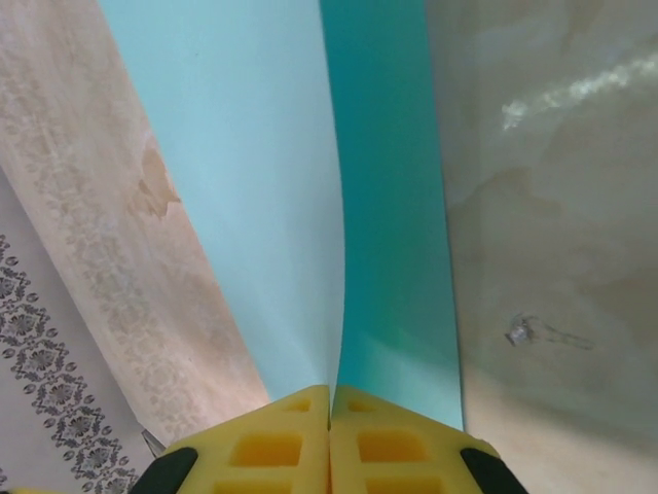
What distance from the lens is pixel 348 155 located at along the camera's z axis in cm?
9.0

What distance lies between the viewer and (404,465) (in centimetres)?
5.9

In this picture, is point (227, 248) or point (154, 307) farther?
point (154, 307)

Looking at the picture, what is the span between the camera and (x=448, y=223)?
81mm

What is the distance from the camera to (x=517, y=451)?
0.092m

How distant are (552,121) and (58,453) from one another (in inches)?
29.48

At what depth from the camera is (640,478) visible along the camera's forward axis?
0.241 feet

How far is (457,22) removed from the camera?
64mm

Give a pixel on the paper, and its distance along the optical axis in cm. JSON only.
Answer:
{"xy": [256, 185], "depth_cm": 12.1}

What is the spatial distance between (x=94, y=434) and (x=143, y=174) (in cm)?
59.8

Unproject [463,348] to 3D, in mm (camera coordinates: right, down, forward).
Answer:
(30, 22, 91)

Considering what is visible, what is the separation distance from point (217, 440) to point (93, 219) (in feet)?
0.898

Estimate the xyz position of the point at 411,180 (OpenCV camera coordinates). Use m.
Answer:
(0.017, -0.014, 0.081)

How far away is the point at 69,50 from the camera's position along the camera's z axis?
0.187m

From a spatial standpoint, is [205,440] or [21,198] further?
[21,198]

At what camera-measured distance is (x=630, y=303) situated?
0.206 ft

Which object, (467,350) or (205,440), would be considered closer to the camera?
(205,440)

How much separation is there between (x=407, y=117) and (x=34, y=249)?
0.668 metres
